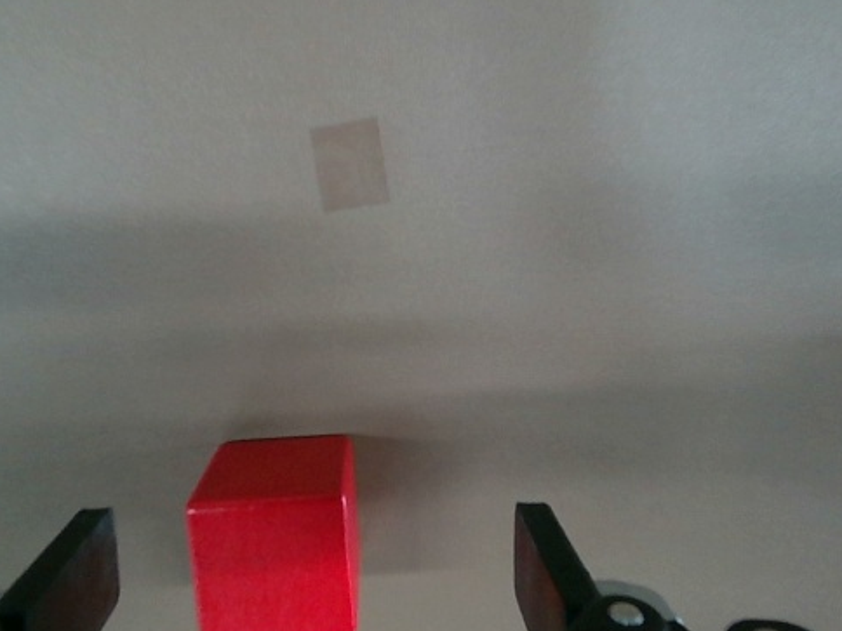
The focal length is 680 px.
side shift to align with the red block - 1.6 centimetres left
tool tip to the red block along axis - 3.7 centimetres
